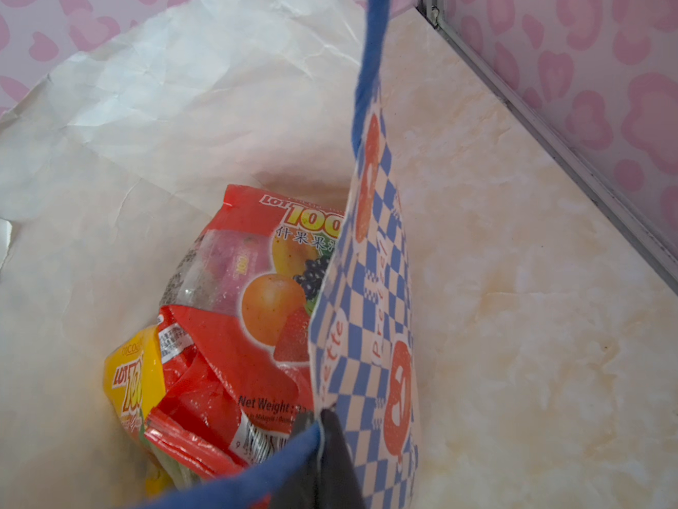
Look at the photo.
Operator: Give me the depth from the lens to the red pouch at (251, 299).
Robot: ~7.1 inches
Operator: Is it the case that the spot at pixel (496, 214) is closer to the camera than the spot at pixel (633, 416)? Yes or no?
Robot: no
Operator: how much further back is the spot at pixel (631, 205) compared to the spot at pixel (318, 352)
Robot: ~11.8 inches
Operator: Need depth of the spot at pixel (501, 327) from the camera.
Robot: ~13.1 inches
